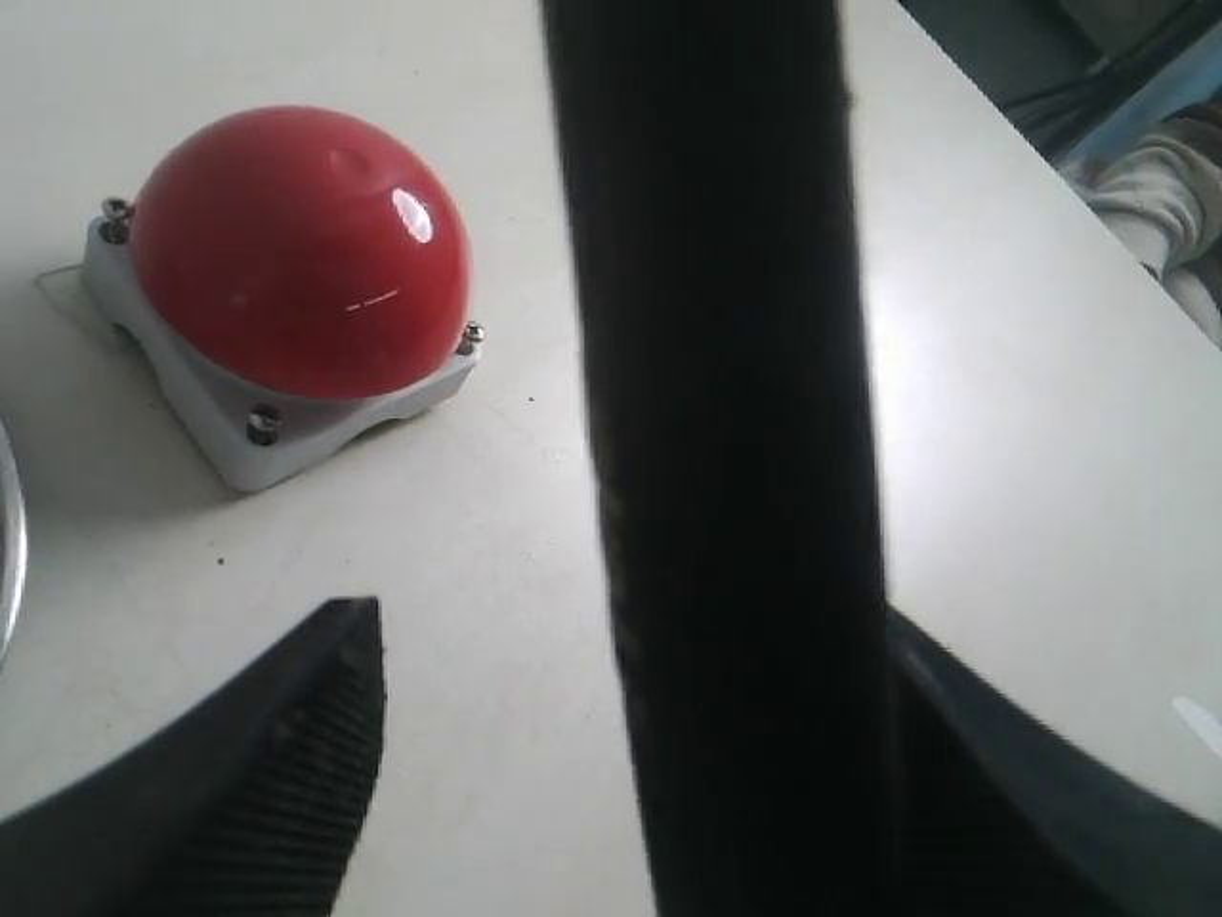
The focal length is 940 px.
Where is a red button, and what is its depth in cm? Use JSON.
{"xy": [298, 243], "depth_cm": 23.1}
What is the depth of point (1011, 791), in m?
0.076
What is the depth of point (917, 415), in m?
0.461
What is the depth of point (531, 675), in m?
0.279
